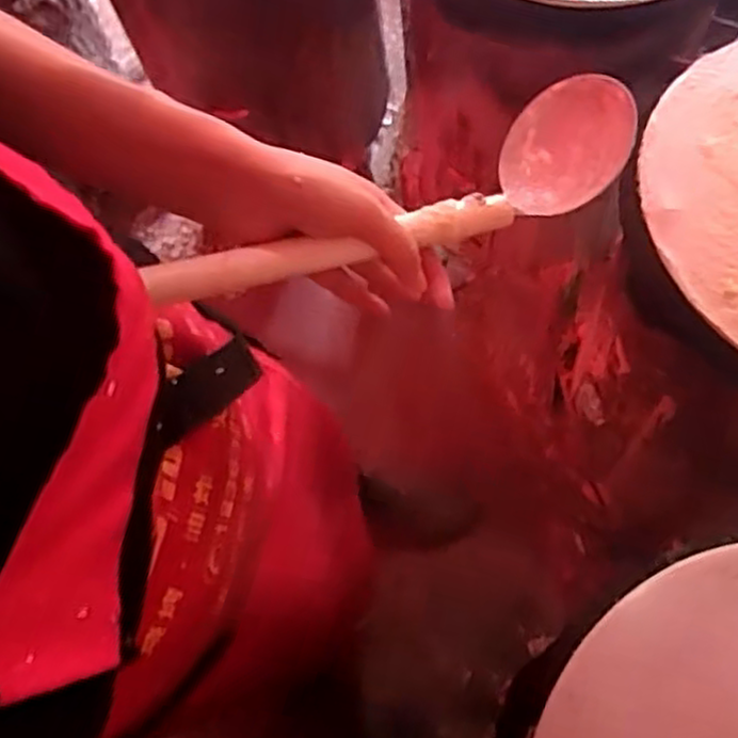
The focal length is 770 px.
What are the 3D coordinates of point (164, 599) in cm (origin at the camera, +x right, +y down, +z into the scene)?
(-10.2, 12.0, 42.9)

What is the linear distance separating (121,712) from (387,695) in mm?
897

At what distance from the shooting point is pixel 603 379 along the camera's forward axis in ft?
2.826

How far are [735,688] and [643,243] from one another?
1.094ft

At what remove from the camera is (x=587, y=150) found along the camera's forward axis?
1.566ft

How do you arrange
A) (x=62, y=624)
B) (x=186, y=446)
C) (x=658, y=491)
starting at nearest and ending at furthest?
(x=62, y=624), (x=186, y=446), (x=658, y=491)

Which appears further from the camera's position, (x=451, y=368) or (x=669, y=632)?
(x=451, y=368)

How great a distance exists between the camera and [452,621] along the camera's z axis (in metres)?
1.319

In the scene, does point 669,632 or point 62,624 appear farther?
point 669,632

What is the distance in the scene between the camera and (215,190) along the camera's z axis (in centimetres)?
39.8

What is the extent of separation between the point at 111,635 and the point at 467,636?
1.091 meters

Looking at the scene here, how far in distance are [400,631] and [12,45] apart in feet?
3.754

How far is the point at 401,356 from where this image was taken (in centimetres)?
159.9

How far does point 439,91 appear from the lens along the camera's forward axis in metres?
0.965

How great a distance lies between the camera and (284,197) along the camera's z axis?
397mm

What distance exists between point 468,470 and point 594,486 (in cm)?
50.1

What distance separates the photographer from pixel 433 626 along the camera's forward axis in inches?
52.13

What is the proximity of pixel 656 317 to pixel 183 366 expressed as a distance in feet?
1.226

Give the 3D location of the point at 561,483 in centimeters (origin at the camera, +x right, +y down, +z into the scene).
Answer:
(35.6, 20.6, 137.0)

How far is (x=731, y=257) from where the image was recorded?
1.867 feet

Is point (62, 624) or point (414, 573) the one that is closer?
point (62, 624)

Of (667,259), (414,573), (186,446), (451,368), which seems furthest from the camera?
(451,368)

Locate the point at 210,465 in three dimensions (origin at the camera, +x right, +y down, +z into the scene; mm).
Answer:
(-83, 53, 451)
